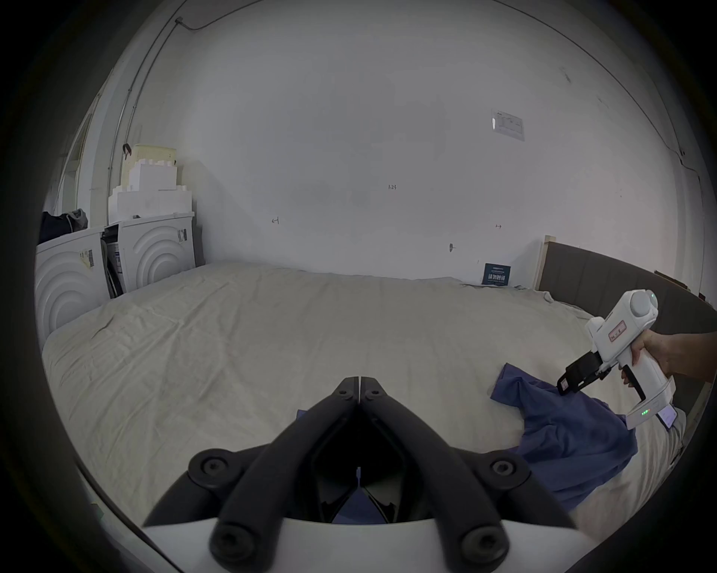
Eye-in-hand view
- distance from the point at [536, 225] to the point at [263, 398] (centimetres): 146.7
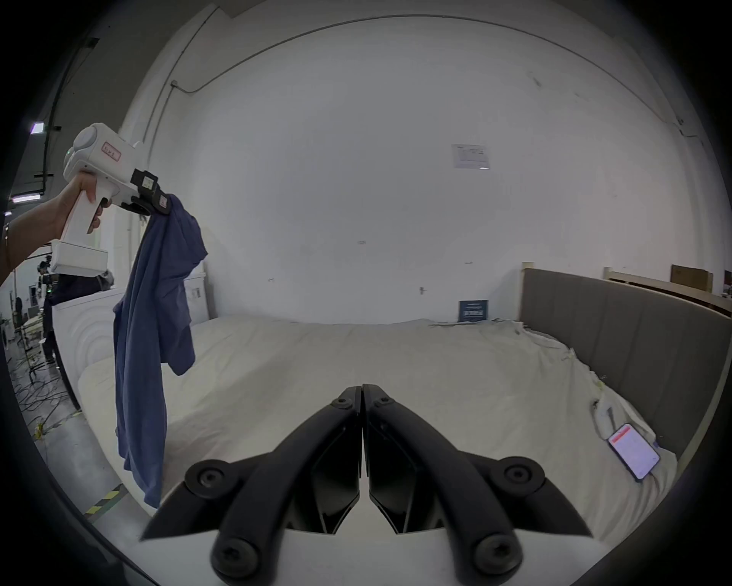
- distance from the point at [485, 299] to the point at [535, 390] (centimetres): 77.5
